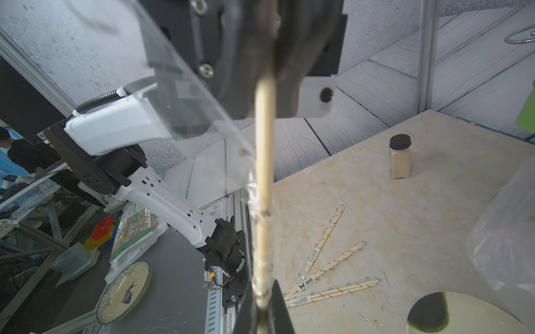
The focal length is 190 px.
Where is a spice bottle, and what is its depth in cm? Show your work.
Location: (400, 142)
Edges: (400, 134), (400, 177)
Size in the image = 177 − 134 = 43 px
Actual size ≈ 10.7 cm
Distance = focal length × actual size / size in the image = 190 × 10.7 / 43 = 47.3 cm
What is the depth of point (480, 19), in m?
0.439
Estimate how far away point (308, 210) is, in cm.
53.6
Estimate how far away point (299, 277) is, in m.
0.421
